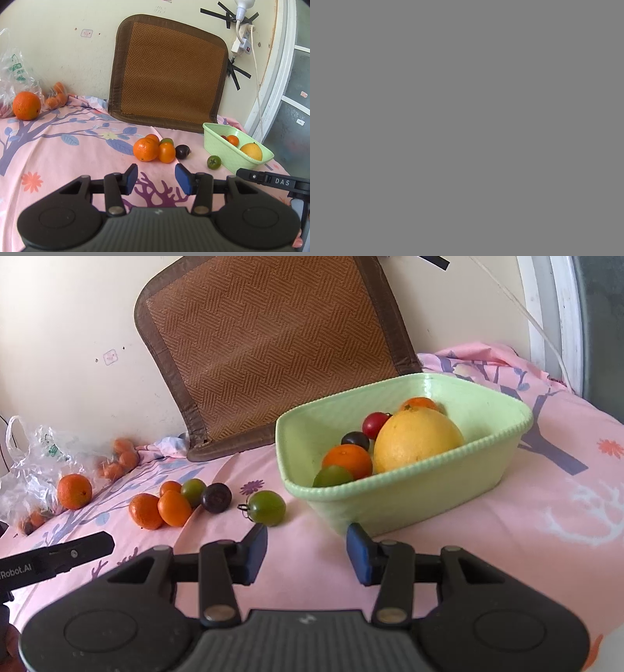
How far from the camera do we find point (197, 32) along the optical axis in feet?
1.220

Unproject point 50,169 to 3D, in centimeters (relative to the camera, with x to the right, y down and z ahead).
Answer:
(-14.3, 4.8, 14.7)

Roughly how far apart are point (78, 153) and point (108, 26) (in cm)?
36.1

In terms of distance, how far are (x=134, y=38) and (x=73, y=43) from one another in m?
0.183

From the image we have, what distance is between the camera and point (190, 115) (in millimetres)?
497

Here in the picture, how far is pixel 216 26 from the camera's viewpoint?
382mm

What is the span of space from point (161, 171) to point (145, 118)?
0.202m

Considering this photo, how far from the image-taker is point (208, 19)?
0.365 meters

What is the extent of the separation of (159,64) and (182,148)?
275 mm

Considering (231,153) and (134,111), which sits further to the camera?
(134,111)

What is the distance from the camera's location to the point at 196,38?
0.378m

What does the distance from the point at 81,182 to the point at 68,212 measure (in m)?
0.035

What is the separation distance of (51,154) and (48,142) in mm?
35

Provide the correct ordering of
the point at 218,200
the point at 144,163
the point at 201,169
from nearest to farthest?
the point at 218,200, the point at 144,163, the point at 201,169

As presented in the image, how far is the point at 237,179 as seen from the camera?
85mm

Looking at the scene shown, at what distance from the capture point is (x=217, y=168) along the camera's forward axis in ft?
0.841

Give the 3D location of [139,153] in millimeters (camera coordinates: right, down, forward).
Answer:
(-28, 31, 215)

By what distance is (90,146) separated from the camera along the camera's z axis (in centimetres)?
22.2

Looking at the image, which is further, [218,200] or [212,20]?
[212,20]

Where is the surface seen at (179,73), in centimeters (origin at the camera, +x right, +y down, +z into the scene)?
(6.6, -19.1, 42.7)

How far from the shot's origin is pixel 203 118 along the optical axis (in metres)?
0.512

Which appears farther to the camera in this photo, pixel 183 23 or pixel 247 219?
pixel 183 23

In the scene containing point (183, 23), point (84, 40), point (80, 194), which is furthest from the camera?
point (183, 23)
